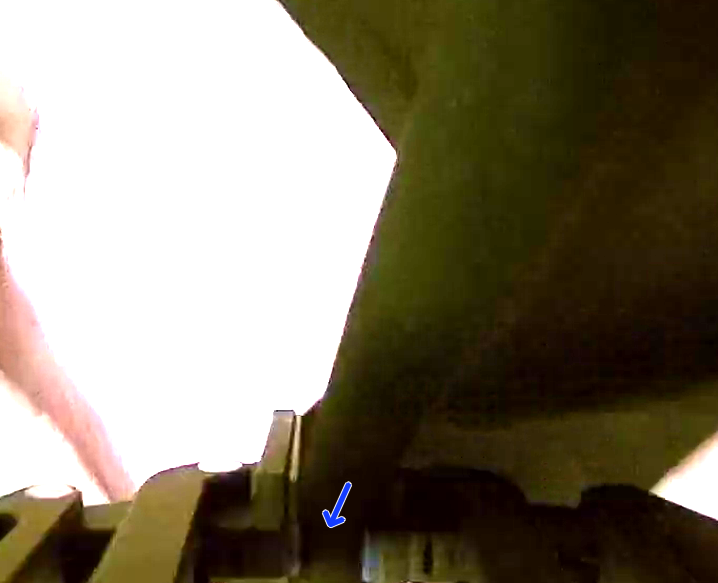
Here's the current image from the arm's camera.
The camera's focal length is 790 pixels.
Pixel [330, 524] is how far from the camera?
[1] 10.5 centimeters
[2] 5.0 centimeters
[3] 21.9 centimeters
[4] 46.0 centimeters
1
